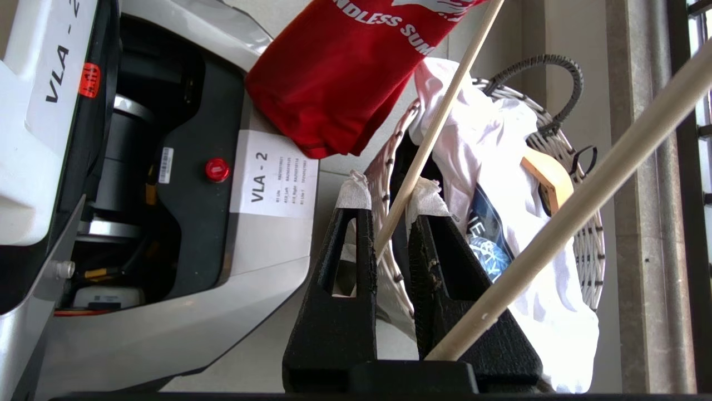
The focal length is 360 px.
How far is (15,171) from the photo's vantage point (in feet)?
0.50

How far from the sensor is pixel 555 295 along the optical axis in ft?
1.49

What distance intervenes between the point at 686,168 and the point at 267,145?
2.501 feet

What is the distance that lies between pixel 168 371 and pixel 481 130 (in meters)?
0.46

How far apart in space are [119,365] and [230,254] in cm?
14.8

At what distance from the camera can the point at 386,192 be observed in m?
0.39

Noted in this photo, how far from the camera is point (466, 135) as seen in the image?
0.44 metres

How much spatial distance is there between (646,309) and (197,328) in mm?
733

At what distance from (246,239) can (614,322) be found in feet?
2.27

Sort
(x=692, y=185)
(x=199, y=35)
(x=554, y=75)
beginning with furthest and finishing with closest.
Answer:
(x=554, y=75), (x=692, y=185), (x=199, y=35)

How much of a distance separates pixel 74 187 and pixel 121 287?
0.29 m

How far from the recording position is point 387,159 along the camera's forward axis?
0.41 metres

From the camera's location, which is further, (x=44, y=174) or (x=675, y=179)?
(x=675, y=179)

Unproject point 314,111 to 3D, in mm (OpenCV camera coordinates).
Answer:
(-52, -105, 397)

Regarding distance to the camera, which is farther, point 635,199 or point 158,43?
point 635,199

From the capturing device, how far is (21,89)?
148 millimetres

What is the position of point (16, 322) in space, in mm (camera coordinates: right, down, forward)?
(-162, 55, 165)

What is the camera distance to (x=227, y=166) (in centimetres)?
40.9

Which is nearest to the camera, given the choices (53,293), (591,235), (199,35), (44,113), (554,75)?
(44,113)

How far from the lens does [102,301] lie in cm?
41.3

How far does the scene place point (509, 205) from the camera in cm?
44.8

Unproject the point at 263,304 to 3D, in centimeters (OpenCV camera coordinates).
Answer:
(-11.2, 11.4, 41.1)
